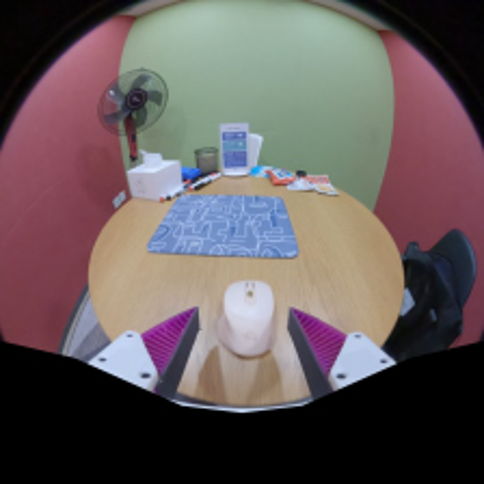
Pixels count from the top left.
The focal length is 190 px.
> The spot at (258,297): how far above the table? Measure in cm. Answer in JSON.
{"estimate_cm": 3.6}
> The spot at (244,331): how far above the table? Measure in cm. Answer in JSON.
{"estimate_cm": 3.5}
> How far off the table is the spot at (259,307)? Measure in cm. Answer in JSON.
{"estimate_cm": 3.9}
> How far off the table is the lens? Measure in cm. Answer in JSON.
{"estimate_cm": 23.3}
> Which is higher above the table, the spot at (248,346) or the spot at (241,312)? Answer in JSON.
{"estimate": "spot at (241,312)"}
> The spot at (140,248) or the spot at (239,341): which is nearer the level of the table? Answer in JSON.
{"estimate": "spot at (140,248)"}
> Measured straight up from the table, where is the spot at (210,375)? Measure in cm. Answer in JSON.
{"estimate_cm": 0.0}
